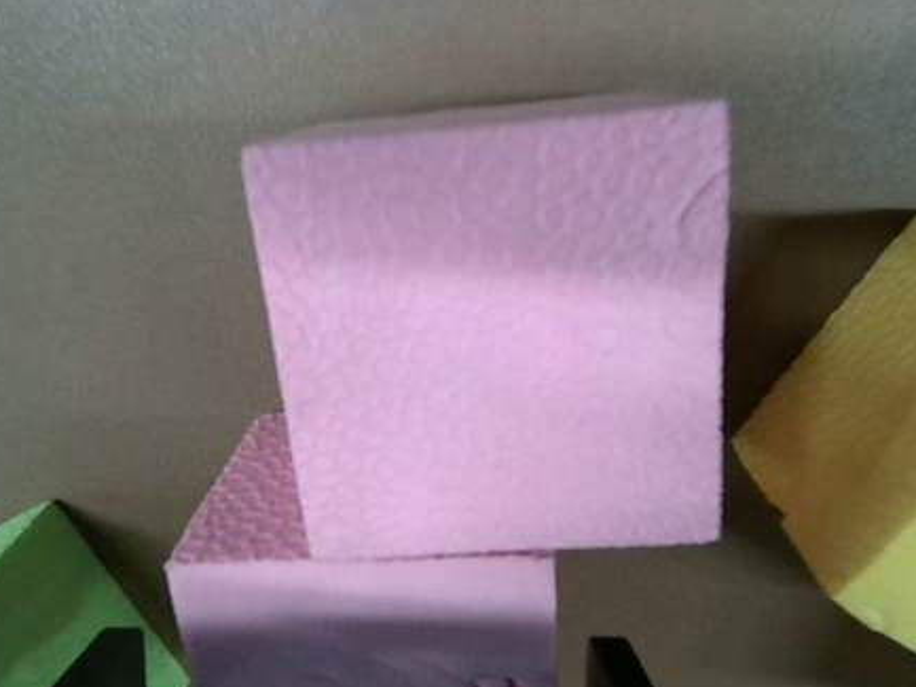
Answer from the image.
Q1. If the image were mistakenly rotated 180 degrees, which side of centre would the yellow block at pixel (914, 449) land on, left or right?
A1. left

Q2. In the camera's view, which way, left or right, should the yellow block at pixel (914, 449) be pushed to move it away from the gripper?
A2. right

